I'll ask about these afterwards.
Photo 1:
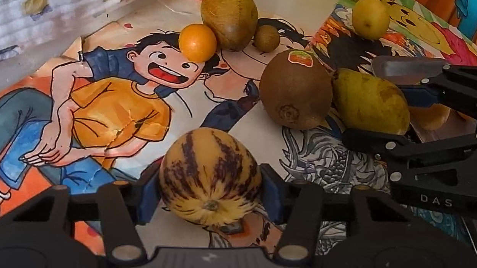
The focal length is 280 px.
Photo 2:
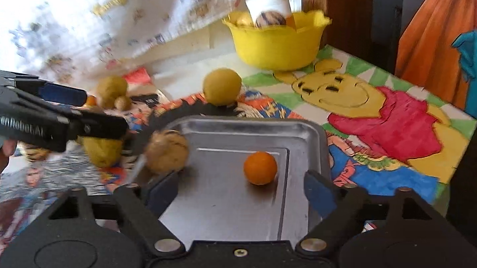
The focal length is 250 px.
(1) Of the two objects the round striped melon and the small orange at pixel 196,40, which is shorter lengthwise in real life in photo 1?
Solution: the small orange
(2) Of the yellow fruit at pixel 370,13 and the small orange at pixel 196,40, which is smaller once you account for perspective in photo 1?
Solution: the small orange
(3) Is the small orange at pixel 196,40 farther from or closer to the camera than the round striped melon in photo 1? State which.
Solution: farther
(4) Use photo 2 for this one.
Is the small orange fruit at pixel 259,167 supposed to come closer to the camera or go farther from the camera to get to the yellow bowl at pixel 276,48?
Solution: farther
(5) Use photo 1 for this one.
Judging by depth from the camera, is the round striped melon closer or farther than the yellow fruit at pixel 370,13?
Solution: closer
